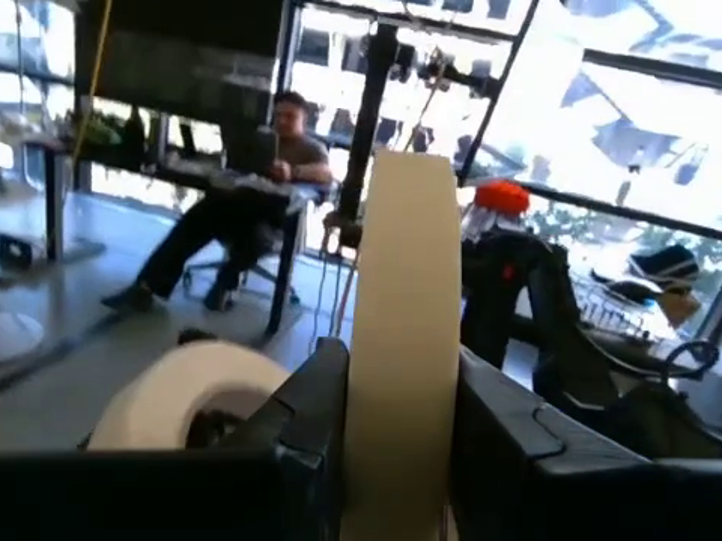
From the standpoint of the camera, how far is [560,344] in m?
0.53

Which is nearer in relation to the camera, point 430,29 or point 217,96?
point 430,29

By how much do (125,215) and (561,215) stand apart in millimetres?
3374

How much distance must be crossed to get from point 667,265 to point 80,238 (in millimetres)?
3833

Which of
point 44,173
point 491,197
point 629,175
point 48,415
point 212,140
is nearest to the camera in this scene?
point 491,197

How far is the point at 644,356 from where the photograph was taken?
0.93m

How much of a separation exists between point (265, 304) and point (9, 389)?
1422 millimetres

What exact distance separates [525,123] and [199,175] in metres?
1.40

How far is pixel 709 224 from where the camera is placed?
121.38 inches

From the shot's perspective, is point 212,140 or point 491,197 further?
point 212,140

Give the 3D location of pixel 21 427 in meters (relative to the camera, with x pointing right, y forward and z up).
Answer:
(-1.265, 1.723, -0.587)

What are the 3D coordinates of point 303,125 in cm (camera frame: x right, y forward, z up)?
(-33.0, 273.5, 81.7)

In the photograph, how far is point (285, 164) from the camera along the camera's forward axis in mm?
2377

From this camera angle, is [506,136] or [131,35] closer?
[506,136]

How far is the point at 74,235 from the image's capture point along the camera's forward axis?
11.214 feet

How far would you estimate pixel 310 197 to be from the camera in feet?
7.48

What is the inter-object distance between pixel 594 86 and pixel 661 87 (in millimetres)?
354

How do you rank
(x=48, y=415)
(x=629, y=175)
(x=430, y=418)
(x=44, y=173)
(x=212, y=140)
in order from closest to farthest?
(x=430, y=418), (x=48, y=415), (x=212, y=140), (x=44, y=173), (x=629, y=175)

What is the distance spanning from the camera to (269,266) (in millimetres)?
2775

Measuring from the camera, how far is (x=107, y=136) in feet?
7.50

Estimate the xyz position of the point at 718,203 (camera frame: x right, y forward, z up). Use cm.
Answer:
(215.3, 304.0, 40.3)

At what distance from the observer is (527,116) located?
1130 mm

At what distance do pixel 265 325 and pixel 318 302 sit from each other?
1.553 ft
